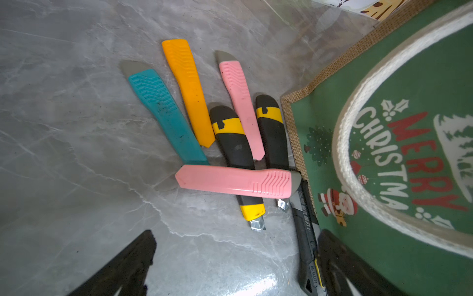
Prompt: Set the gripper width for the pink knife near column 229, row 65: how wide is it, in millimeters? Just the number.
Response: 28

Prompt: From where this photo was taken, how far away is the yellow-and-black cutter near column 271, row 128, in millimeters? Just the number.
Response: 242

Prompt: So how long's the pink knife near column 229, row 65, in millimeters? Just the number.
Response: 165

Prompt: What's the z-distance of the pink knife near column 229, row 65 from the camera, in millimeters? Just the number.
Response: 243

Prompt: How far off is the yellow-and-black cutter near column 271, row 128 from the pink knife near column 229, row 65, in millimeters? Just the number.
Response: 107

